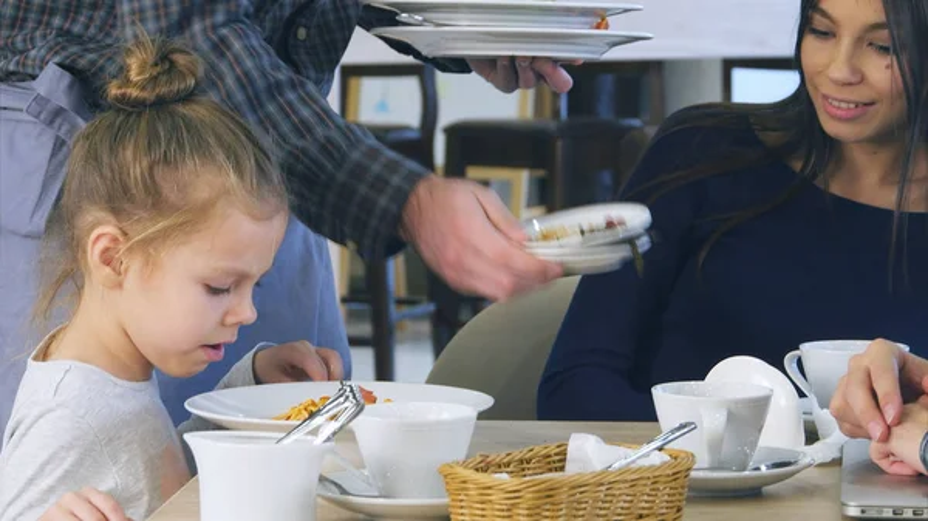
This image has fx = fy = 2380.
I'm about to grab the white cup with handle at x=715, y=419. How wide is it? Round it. 0.1 m.
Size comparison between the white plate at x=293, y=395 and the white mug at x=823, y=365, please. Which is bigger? The white plate.
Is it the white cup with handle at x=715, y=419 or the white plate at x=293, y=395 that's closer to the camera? The white cup with handle.
